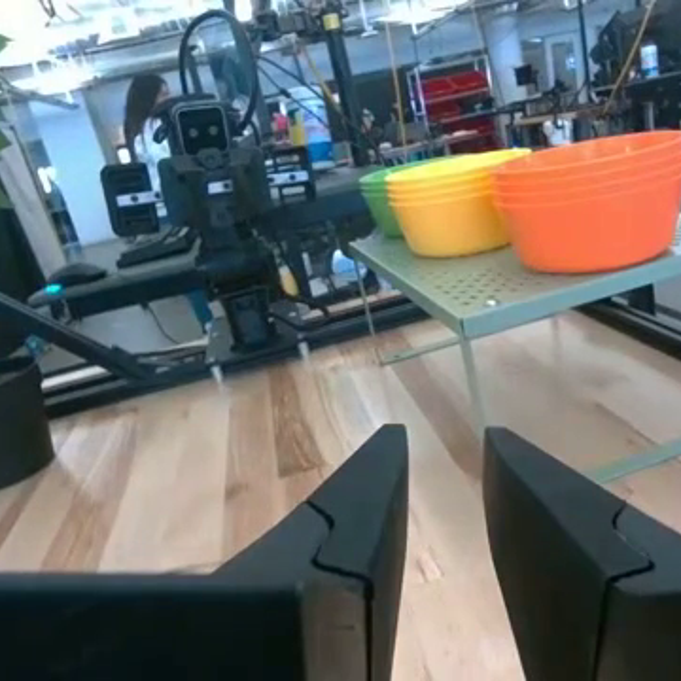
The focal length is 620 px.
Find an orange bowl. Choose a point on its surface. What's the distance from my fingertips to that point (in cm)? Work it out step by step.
Where the fingertips would meet: pixel (447, 450), depth ≈ 10.9 cm
Orange bowl: pixel (600, 233), depth ≈ 34.3 cm
Ahead = object depth - fingertip depth = 34.3 - 10.9 = 23.4 cm
Right of the fingertips ≈ 10.9 cm
Down from the fingertips ≈ -8.2 cm
Total distance = √(ahead² + right² + down²) = √(23.4² + 10.9² + (-8.2)²) = 27.1 cm
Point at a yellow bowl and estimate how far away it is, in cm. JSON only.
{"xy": [453, 227], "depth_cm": 45.6}
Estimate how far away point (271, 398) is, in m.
0.637
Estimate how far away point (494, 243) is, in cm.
46.4
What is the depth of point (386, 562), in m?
0.070
